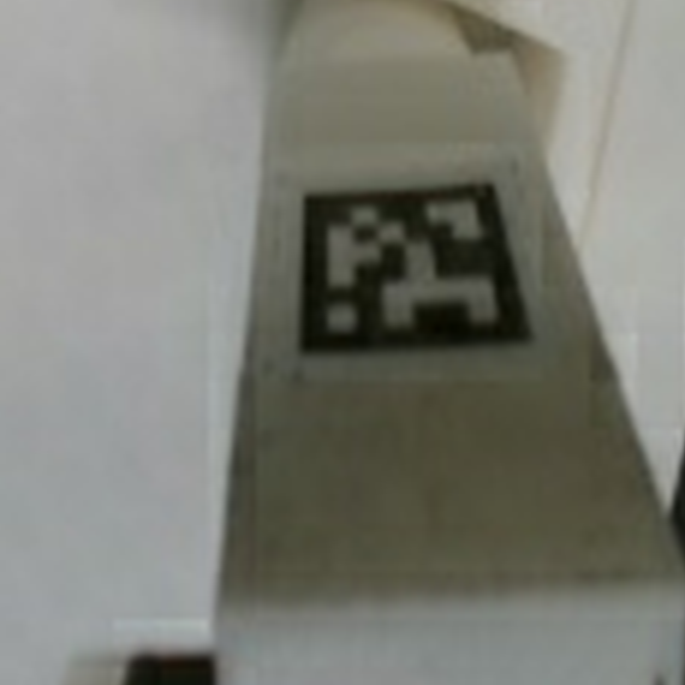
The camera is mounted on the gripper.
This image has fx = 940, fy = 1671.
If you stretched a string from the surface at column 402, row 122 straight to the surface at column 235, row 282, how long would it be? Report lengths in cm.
6.3 centimetres
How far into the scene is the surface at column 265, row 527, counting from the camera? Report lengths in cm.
6.7 centimetres
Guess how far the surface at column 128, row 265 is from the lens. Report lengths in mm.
156 millimetres
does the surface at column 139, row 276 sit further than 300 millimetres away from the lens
no
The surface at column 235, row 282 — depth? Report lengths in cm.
15.8 centimetres
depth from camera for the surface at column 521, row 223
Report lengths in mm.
89 millimetres
